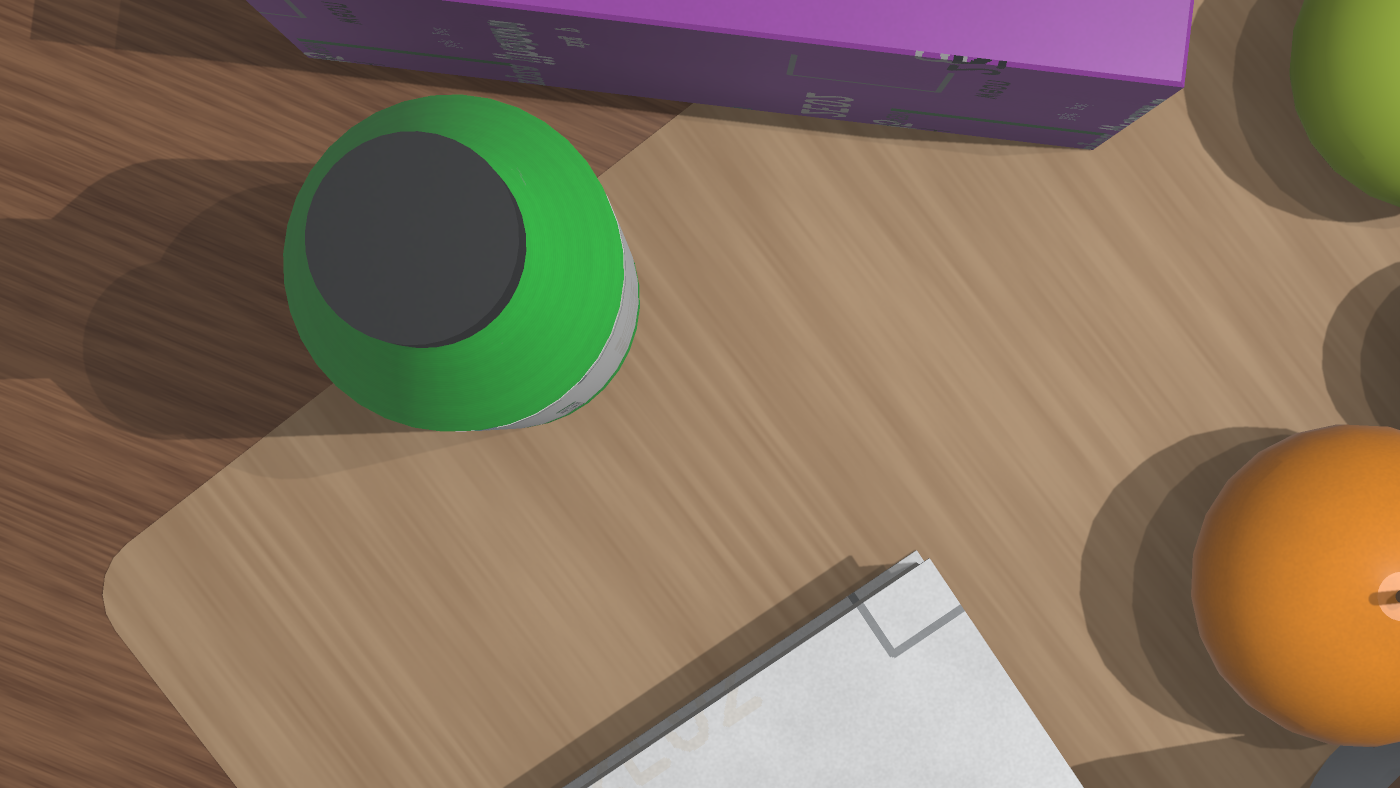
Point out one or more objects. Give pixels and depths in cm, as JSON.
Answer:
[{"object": "bottle", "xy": [460, 268], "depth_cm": 30.7}]

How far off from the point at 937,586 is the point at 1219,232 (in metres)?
0.10

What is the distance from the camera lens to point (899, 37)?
1.244ft

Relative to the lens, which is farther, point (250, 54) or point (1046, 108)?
point (250, 54)

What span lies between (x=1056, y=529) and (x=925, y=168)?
82 millimetres

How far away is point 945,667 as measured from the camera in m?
0.44

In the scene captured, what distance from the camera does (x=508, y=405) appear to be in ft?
1.15

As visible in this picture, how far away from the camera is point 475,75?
46.6 cm

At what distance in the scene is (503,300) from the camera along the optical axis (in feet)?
1.02

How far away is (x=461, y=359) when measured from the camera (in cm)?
33.3

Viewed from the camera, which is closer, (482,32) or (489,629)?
(482,32)

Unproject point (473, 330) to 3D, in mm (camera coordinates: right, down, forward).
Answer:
(-32, -9, 314)

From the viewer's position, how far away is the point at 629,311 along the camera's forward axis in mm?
413

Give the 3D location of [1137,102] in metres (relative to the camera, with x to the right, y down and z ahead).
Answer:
(0.080, -0.053, 0.401)

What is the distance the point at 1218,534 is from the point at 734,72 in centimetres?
13.1

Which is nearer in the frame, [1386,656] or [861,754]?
[1386,656]

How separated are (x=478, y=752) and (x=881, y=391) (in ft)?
0.38

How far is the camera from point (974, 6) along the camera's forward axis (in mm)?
379
